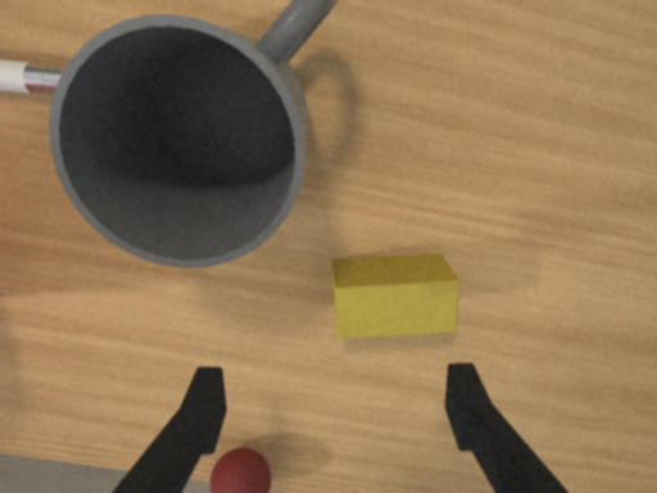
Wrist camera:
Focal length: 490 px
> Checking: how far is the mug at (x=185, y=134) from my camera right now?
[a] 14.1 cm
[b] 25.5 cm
[b]
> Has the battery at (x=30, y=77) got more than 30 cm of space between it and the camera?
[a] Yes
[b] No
[b]
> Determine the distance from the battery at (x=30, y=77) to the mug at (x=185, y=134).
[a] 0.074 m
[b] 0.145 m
[a]
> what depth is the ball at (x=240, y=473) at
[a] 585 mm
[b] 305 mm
[b]
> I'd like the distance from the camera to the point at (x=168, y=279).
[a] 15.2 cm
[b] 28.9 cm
[b]
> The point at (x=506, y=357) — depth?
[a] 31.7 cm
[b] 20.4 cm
[a]
